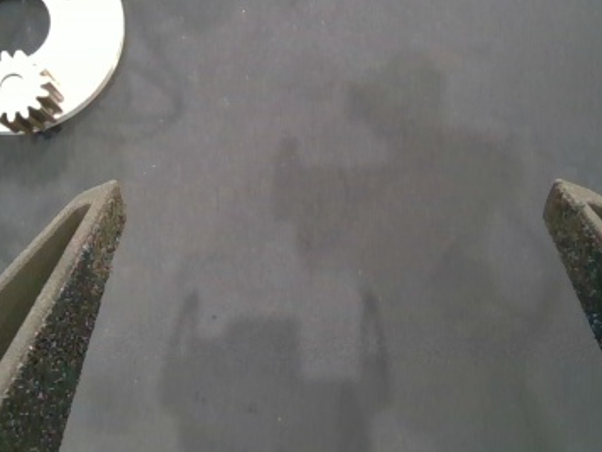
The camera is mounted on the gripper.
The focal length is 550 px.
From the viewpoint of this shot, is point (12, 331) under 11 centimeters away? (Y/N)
Y

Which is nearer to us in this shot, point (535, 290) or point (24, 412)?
point (24, 412)

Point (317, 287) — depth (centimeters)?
33.0

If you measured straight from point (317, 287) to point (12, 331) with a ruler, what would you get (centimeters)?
25.2

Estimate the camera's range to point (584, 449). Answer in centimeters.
32.7

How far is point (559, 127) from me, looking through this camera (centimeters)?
35.4

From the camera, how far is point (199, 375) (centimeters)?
31.8

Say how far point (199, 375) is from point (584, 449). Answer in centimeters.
23.1

